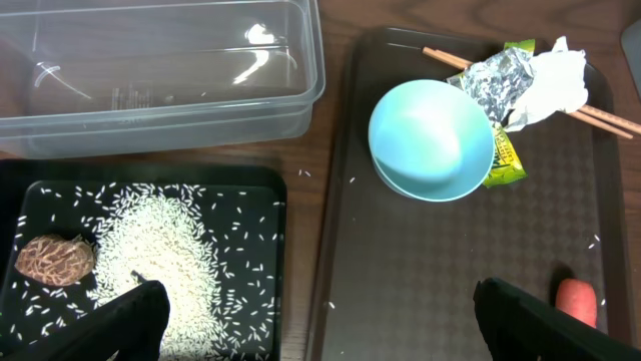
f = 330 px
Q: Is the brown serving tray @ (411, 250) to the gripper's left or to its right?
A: right
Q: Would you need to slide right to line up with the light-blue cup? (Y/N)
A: Y
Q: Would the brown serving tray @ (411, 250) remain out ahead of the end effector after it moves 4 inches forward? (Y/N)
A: Y
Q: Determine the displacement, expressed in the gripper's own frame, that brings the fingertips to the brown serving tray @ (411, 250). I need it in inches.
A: right 3.4 inches, down 5.1 inches, forward 7.4 inches
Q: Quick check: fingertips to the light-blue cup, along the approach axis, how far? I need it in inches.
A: 10.4 inches
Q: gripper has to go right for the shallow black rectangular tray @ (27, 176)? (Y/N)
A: N
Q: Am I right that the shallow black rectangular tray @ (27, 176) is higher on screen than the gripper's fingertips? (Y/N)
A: Y
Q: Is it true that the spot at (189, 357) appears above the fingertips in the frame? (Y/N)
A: N
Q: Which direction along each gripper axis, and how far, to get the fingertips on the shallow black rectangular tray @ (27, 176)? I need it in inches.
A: left 11.3 inches, down 2.4 inches, forward 8.3 inches
